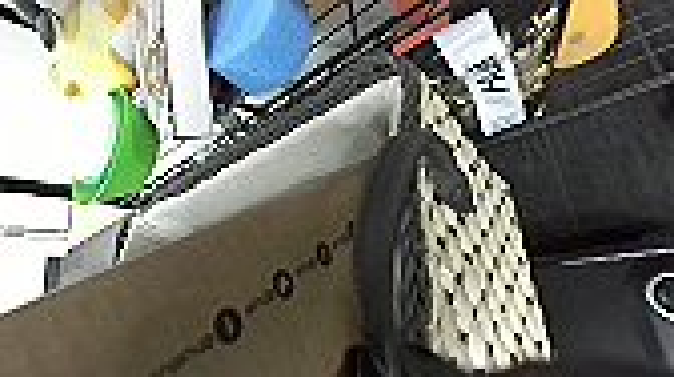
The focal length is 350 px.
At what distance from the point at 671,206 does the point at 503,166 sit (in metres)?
0.271

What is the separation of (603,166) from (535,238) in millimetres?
176

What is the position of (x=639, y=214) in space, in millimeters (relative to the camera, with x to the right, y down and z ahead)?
(534, 39, 594)

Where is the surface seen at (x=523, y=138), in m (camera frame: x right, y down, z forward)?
(0.408, -0.111, 0.727)

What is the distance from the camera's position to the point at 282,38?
0.364 metres

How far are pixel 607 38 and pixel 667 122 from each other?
0.201 meters

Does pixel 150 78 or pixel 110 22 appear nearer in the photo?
pixel 150 78

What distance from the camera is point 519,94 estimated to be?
1.626 ft

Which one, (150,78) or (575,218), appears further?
(575,218)

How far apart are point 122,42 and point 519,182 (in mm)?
792

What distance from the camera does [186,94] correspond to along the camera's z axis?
0.371m

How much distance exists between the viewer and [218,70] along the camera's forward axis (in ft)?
1.235

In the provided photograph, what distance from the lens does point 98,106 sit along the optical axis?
0.558 meters

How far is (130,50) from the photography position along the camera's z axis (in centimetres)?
60.0

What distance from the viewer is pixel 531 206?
0.702 metres

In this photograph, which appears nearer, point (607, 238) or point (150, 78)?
point (150, 78)

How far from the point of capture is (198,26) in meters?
0.369

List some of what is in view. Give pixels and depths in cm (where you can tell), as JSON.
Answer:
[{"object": "basket", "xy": [471, 262]}, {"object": "blue block", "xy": [254, 42], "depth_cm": 35.0}]
